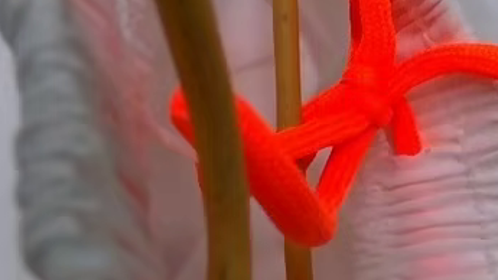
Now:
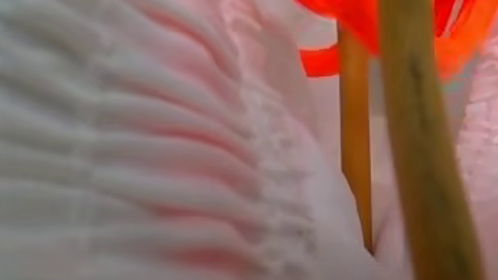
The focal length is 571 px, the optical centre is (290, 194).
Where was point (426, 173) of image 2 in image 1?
moved
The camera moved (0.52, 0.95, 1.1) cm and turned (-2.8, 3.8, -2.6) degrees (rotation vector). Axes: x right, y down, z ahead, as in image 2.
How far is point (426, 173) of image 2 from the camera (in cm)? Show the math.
Same point in image 1: it moved, so can't triangulate
Depth by eye ≈ 9.1 cm
